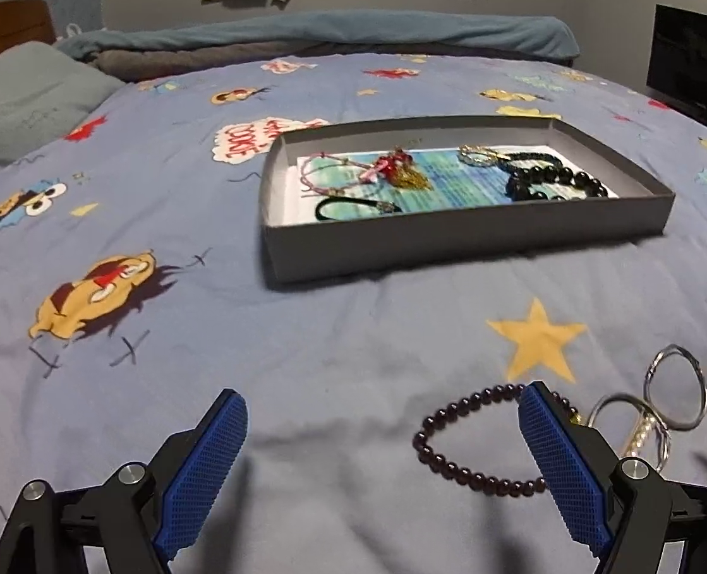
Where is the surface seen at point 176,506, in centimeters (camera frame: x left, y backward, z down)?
(3.7, -6.5, 4.5)

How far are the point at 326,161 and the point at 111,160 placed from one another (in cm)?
28.9

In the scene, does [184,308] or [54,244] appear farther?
[54,244]

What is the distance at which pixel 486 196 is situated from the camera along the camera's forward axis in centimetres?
28.2

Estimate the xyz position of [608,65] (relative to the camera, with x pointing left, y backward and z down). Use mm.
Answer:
(-1391, -1558, -1251)

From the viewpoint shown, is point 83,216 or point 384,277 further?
point 83,216

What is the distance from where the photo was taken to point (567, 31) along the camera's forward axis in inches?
39.84

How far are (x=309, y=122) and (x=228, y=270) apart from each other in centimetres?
30.6

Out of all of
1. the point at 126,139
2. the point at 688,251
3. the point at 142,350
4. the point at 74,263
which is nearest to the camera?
the point at 142,350

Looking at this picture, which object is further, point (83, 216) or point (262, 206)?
point (83, 216)

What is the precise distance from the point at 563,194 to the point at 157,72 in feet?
3.824

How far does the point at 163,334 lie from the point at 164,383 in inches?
1.19

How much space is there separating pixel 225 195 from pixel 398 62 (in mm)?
814

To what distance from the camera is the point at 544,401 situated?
0.094 m

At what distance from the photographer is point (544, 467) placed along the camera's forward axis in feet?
0.281

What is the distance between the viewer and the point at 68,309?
0.185m

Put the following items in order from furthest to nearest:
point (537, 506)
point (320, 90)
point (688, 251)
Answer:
point (320, 90) → point (688, 251) → point (537, 506)

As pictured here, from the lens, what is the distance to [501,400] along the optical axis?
0.150m

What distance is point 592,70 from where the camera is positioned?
5.634 ft

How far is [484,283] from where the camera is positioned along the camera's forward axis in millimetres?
198

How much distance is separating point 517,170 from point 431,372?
23.5cm

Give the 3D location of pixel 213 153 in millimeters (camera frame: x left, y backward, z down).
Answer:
(153, -384, -143)

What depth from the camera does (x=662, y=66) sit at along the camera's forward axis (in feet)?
3.670
